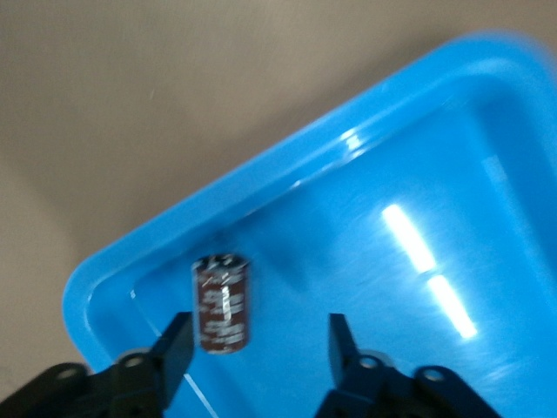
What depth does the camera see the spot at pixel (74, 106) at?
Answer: 18.2 cm
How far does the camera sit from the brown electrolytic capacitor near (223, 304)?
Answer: 16.0 cm
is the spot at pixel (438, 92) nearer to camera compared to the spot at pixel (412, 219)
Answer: yes
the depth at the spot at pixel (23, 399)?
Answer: 9.3 cm
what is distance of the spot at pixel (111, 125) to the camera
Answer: 18.3 cm
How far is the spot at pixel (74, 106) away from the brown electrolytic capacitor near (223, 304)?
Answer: 13.4 cm
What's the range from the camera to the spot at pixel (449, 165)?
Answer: 17.3 cm
